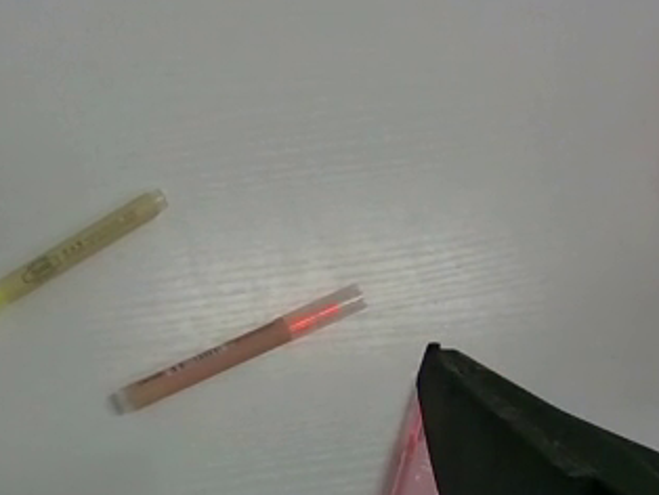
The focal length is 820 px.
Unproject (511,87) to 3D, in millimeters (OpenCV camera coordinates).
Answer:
(91, -82, 435)

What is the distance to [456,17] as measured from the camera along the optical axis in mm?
433

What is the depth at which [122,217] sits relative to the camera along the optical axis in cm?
35.1

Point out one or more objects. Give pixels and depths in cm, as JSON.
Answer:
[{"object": "pink stick", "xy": [238, 353], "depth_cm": 35.7}]

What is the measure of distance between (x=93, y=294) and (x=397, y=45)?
195 mm

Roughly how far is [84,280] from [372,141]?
0.15 m

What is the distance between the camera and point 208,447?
35.2 cm

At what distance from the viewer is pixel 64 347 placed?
13.40 inches

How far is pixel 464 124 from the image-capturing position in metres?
0.42

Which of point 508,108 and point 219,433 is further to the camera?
point 508,108

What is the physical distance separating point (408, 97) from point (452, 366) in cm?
29.6

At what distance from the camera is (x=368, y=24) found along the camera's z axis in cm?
41.6

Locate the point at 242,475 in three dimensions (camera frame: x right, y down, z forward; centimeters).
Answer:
(-3.8, 9.9, 35.4)

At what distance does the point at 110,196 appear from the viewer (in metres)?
0.36

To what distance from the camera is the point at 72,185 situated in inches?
13.96

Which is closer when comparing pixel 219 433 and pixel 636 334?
pixel 219 433

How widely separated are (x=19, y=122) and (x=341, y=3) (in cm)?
16.8

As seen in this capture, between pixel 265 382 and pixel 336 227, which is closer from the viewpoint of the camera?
pixel 265 382
